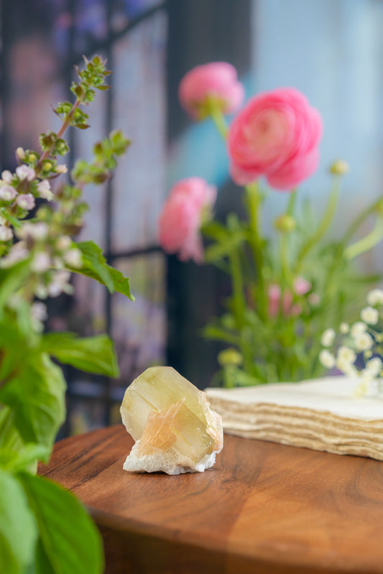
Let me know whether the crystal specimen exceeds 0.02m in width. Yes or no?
Yes.

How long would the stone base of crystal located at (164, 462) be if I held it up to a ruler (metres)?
0.038m.

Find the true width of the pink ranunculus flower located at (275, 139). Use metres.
0.065m.

